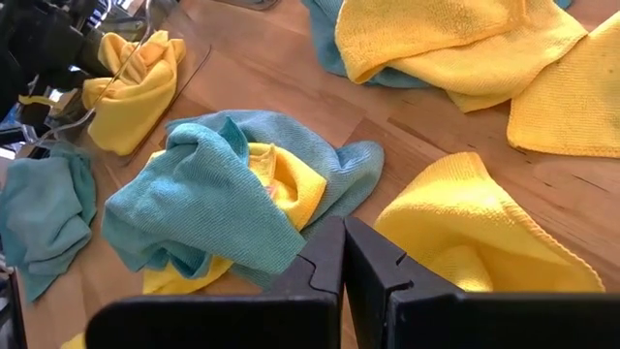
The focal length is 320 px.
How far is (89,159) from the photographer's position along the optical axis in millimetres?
512

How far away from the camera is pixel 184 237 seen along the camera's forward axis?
9.30 inches

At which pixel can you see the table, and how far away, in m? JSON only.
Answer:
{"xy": [272, 78], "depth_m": 0.373}

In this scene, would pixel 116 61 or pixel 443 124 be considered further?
pixel 116 61

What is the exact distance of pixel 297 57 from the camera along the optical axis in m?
0.364

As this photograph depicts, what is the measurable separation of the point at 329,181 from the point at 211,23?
1.239 feet

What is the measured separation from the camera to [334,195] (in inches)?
9.77

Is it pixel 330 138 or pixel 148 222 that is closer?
pixel 148 222

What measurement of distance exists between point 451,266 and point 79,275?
18.26 inches

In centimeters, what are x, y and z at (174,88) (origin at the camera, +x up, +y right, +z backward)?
(12.3, -20.3, -44.9)

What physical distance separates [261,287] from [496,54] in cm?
26.5

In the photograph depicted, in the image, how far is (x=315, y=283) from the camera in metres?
0.062

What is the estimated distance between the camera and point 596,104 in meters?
0.205

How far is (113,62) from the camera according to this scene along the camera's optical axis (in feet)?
1.360

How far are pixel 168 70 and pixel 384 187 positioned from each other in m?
0.356

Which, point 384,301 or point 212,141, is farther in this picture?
point 212,141

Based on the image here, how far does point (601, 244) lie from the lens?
0.608 feet

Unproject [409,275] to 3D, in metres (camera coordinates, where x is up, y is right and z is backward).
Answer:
(-0.021, 0.019, -0.065)
